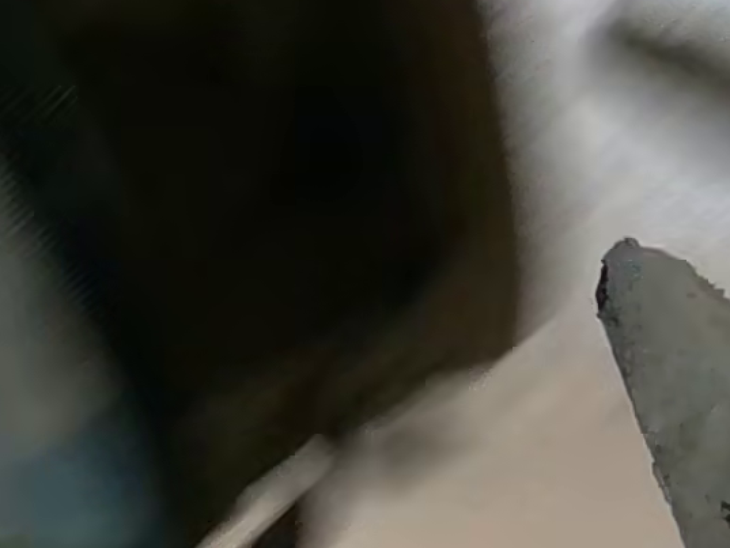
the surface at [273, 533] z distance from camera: 37.9 centimetres
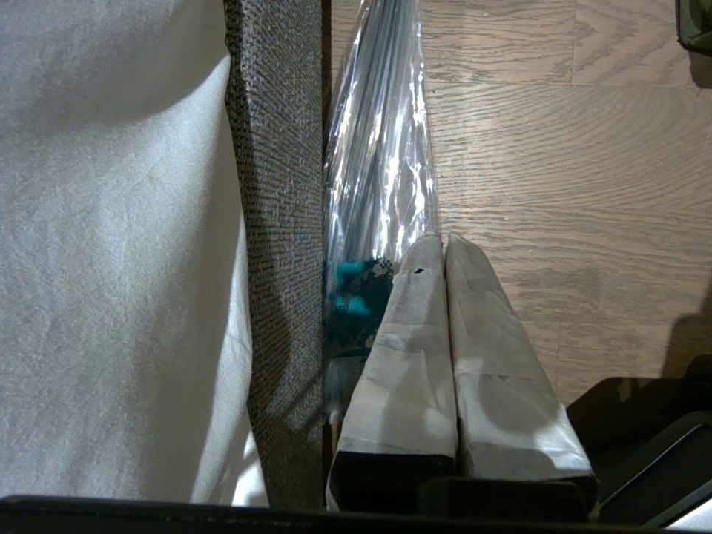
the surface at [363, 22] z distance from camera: 50.5 centimetres
